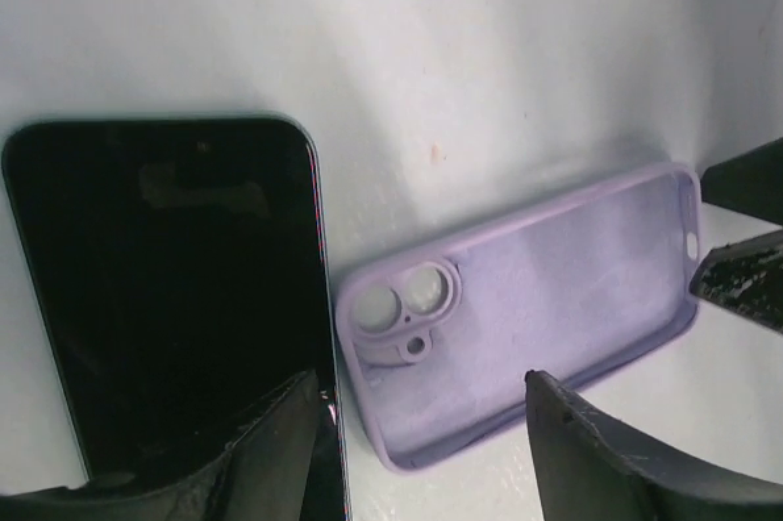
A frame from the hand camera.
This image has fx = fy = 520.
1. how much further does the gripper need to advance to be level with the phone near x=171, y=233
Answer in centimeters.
About 1.2 centimeters.
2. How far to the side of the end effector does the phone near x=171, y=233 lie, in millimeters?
59 millimeters to the left.
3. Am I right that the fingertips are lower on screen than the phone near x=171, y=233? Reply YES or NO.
YES.
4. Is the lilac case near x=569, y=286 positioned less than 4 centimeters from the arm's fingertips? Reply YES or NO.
NO.
